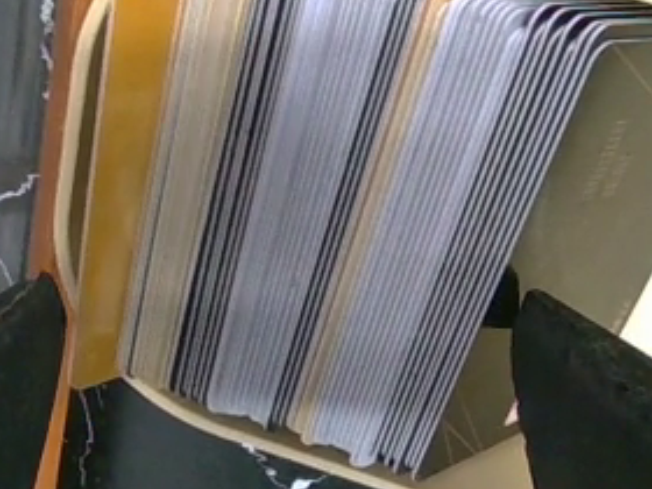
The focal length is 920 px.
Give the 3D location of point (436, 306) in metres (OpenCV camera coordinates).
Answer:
(0.016, 0.009, 0.135)

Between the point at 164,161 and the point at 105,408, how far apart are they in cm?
12.4

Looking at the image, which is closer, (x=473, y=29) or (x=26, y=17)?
(x=473, y=29)

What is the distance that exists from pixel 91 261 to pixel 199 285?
0.017m

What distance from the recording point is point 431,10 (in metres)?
0.116

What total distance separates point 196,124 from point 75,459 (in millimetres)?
151

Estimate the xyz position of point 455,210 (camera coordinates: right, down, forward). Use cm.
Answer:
(1.8, -0.5, 12.7)

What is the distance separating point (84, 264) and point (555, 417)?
72 mm

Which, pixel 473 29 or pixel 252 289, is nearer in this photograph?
pixel 473 29

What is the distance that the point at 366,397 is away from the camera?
5.77 inches

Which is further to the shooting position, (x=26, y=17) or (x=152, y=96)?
(x=26, y=17)

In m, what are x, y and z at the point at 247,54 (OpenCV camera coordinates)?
(-0.011, -0.026, 0.123)

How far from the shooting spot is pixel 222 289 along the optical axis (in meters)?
0.140

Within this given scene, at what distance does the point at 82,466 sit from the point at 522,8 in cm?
18.9

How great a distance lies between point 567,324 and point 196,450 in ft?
0.457

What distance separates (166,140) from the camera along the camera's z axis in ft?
0.428

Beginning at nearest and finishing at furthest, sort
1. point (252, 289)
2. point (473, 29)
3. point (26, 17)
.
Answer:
point (473, 29)
point (252, 289)
point (26, 17)

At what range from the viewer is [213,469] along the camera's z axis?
24.1cm

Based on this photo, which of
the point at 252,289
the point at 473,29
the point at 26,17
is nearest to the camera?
the point at 473,29

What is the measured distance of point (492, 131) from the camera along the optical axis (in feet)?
0.397

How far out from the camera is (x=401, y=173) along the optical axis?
0.126 metres

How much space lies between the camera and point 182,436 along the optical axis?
237 mm

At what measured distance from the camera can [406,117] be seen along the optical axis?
12.2cm
